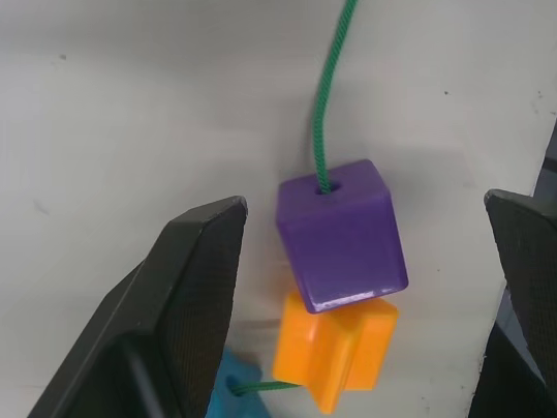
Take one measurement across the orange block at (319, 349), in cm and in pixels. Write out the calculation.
True span: about 3.3 cm
Edge pixels: (276, 341), (383, 362)
Apparent span = sqrt((383 - 276)^2 + (362 - 341)^2) = 109 px
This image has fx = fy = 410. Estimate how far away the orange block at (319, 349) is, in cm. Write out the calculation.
Depth = focal length * true span / apparent span = 410 * 3.3 / 109 = 12.4 cm
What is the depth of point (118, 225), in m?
0.127
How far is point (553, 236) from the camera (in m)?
0.073
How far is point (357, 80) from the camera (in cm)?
11.7
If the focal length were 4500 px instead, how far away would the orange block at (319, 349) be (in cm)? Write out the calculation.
Depth = focal length * true span / apparent span = 4500 * 3.3 / 109 = 136.2 cm
